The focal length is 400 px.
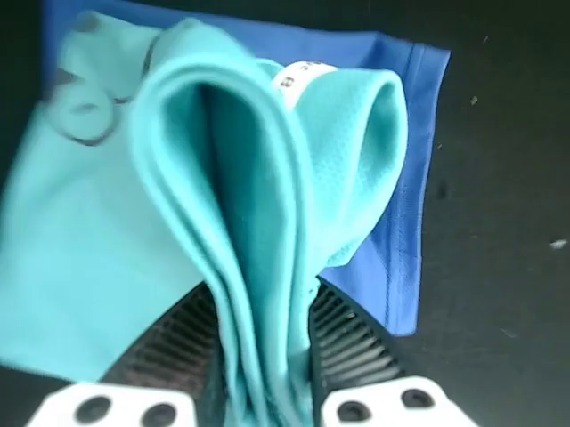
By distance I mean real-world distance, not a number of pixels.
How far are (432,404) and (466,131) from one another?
0.690 ft

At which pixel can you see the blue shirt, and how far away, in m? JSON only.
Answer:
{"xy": [401, 223], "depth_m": 0.228}

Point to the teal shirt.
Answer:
[259, 223]

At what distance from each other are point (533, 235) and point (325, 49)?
0.589 ft

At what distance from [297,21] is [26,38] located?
0.445ft

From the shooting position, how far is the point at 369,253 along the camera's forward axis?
8.67 inches

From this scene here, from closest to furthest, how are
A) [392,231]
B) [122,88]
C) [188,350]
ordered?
[188,350]
[122,88]
[392,231]

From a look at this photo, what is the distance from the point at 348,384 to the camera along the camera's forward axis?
3.24 inches

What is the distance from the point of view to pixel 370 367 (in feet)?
0.285

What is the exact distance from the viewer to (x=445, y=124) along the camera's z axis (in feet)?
0.807

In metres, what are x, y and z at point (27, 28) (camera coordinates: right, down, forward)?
(-0.121, -0.086, 0.193)

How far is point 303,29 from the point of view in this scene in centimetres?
21.8

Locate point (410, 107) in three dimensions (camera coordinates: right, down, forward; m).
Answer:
(0.073, -0.056, 0.228)

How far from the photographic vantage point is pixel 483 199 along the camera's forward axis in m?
0.254

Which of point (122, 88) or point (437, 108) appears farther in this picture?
point (437, 108)

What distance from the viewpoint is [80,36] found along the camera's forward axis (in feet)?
0.626

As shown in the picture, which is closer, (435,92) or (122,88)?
(122,88)

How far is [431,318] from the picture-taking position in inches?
9.82

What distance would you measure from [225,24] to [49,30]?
83 millimetres
